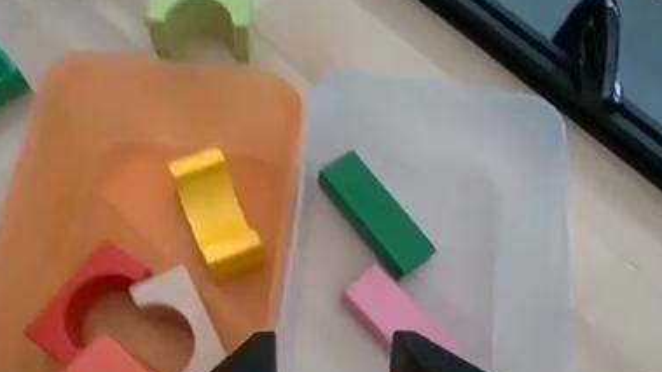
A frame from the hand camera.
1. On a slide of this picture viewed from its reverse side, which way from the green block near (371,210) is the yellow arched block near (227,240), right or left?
Right
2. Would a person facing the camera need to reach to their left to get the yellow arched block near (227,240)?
No
